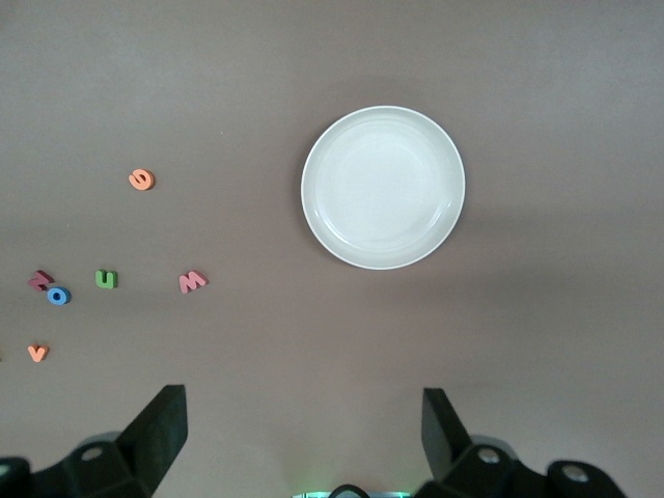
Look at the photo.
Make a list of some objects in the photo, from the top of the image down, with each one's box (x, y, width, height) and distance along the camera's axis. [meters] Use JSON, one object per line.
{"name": "white plate", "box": [301, 106, 164, 164], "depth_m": 0.503}
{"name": "orange letter", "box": [129, 169, 26, 22], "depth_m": 0.499}
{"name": "blue letter O", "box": [47, 286, 24, 20], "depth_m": 0.547}
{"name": "orange letter", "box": [28, 344, 21, 19], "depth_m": 0.565}

